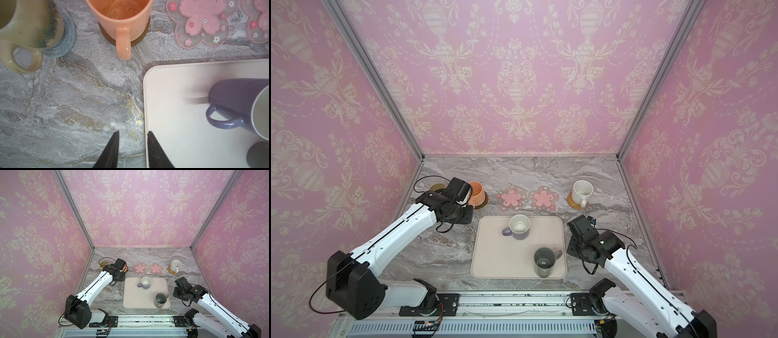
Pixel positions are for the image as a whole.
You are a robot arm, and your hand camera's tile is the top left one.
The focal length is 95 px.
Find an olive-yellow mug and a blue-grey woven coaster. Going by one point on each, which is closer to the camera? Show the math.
Olive-yellow mug: pixel (29, 22), depth ≈ 12.8 cm
Blue-grey woven coaster: pixel (68, 41), depth ≈ 20.6 cm
Compare the depths: 12.8 < 20.6
Closer: olive-yellow mug
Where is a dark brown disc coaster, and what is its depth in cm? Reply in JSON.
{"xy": [139, 41], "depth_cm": 20.3}
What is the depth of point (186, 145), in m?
0.231
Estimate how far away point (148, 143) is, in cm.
8.5
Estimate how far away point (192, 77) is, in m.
0.217
